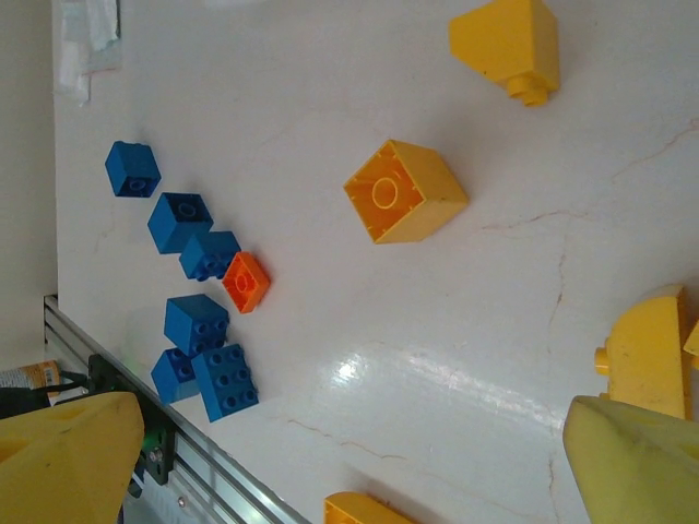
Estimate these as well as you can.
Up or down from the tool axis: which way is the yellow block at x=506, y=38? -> It's up in the gripper's frame.
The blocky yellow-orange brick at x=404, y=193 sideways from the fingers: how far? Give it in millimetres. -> I'd say 21 mm right.
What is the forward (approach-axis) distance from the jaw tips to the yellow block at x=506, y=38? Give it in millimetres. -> Close to 103 mm.
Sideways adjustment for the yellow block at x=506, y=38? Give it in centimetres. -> Something like 5.4 cm right.
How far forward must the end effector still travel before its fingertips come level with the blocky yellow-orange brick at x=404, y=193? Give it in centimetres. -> Around 10.1 cm to go.
